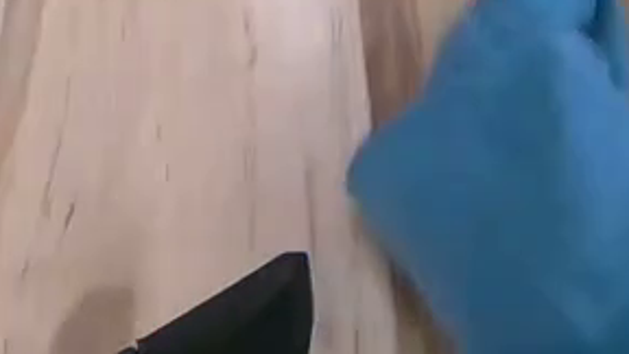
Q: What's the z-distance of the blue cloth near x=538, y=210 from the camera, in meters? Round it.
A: 0.13
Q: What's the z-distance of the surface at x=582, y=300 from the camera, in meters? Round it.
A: 0.12
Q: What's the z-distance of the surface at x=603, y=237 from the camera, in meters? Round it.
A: 0.12
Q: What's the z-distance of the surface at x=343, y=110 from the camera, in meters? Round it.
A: 0.19
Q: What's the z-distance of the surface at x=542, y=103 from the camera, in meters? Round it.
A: 0.14
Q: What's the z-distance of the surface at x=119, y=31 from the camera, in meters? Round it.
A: 0.21
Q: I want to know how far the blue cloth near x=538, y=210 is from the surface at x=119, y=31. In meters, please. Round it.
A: 0.13
